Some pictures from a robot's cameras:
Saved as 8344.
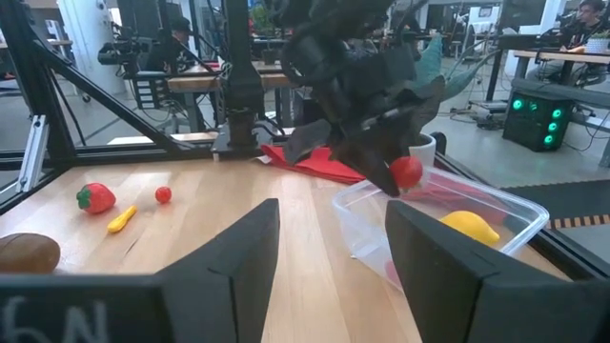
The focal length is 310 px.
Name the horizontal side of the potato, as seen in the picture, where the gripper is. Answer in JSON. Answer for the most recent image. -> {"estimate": "right"}
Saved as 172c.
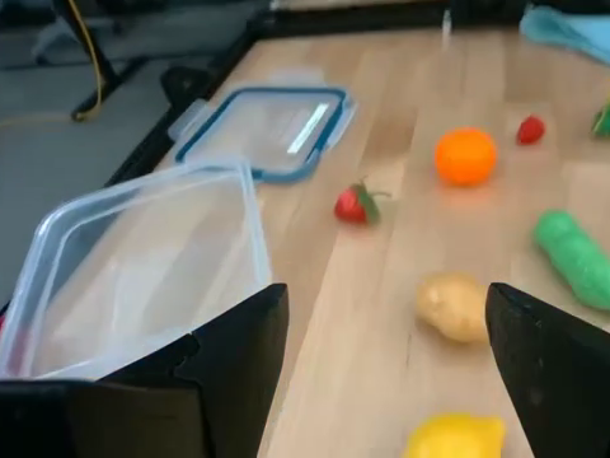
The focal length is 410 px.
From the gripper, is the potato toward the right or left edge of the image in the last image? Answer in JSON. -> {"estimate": "right"}
